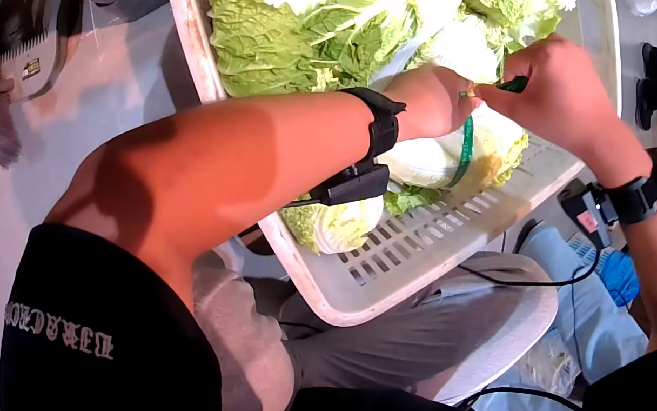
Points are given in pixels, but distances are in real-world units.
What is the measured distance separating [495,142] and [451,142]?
59 millimetres

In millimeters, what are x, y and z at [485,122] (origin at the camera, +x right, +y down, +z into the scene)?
(188, -99, 360)

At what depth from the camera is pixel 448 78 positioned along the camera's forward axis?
31.9cm

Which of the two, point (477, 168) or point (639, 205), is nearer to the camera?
point (639, 205)

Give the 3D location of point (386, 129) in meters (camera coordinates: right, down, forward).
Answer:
(0.044, -0.058, 0.246)

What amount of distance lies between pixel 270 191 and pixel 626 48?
164.1cm

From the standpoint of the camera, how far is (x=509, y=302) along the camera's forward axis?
0.381 m

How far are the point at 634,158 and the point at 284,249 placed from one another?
0.303 metres

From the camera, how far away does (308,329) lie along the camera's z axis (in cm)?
61.0

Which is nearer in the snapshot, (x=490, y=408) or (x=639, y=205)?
(x=639, y=205)

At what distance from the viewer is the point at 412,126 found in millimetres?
304

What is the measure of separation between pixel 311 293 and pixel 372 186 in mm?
119

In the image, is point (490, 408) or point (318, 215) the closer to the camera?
point (318, 215)

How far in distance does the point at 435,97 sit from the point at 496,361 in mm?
363

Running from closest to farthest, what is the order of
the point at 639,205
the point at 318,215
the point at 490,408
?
the point at 639,205 → the point at 318,215 → the point at 490,408

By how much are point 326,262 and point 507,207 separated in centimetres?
24.8

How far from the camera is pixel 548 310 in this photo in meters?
0.375

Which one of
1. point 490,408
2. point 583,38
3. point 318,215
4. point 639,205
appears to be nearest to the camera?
point 639,205

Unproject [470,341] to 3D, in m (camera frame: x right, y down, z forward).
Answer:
(0.174, 0.186, 0.382)

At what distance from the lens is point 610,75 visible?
1.270 feet

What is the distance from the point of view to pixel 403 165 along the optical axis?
0.384m

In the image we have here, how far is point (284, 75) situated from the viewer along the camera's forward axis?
0.760ft

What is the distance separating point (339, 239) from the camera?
0.381 metres
